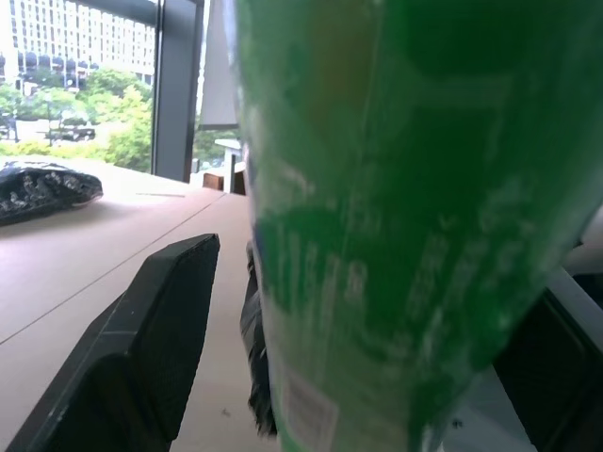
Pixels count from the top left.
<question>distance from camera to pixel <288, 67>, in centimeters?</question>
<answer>5.5 cm.</answer>
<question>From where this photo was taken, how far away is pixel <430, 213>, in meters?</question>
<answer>0.053 m or so.</answer>
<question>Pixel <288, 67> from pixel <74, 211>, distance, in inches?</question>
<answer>Approximately 25.2 in.</answer>
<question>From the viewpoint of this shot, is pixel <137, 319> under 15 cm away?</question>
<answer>yes</answer>
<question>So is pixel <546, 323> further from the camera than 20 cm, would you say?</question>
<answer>no</answer>
